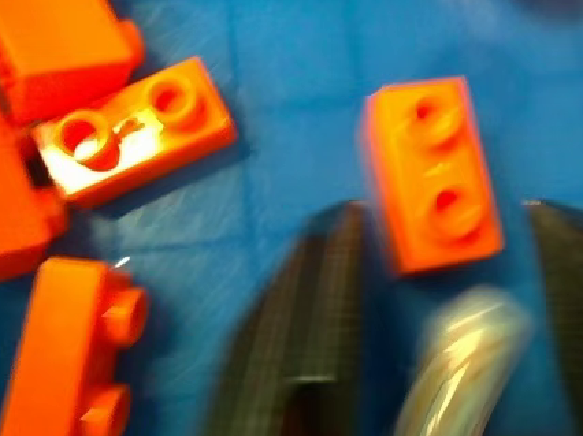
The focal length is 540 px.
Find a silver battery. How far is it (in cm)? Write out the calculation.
Position in the image: (460, 380)
Edge pixels: (409, 389), (489, 418)
Apparent size = sqrt((489 - 409)**2 + (418 - 389)**2) = 85 px
Actual size ~ 1.3 cm
Depth = focal length * actual size / apparent size = 540 * 1.3 / 85 = 8.3 cm
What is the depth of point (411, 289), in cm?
9.4
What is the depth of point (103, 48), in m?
0.093
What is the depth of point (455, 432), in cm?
8.3
